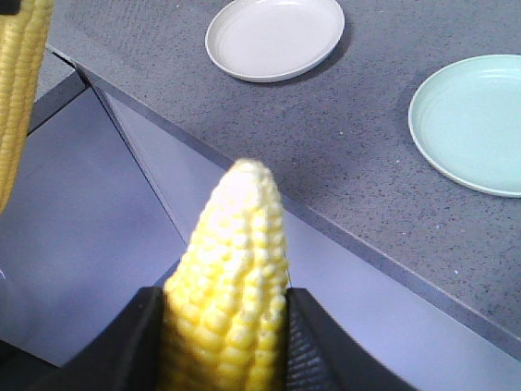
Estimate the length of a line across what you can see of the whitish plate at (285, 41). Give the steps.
Real size ≈ 19.3 cm
Opposite edges: (205, 41), (339, 41)
Size in pixels = 339 − 205 = 134 px
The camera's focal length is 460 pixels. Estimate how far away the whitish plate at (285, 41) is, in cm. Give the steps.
Depth = focal length × real size / size in pixels = 460 × 19.3 / 134 = 66.3 cm
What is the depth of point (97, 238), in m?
1.03
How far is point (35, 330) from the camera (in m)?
1.07
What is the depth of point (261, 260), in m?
0.10
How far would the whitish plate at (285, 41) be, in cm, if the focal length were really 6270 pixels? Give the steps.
Depth = focal length × real size / size in pixels = 6270 × 19.3 / 134 = 903.1 cm
